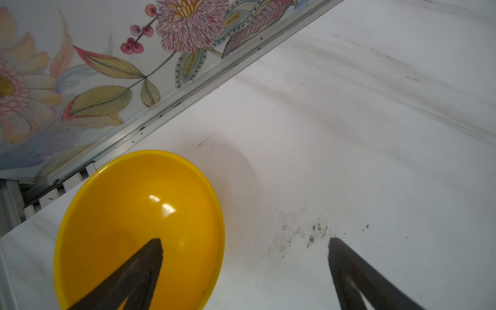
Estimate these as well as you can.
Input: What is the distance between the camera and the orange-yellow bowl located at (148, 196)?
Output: 154 mm
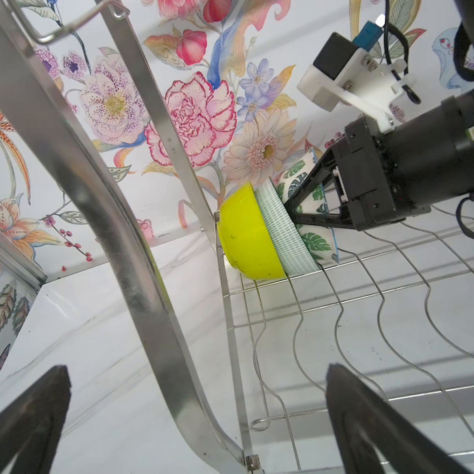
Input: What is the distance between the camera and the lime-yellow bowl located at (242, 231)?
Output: 266 mm
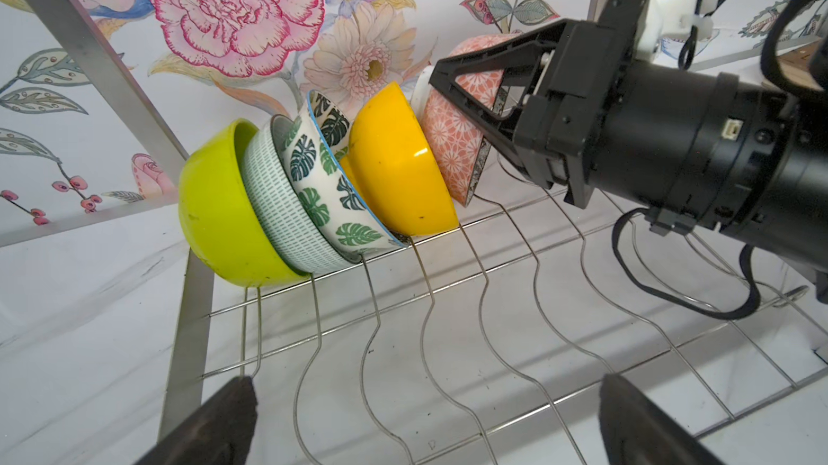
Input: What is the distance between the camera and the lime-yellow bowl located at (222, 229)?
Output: 202 mm
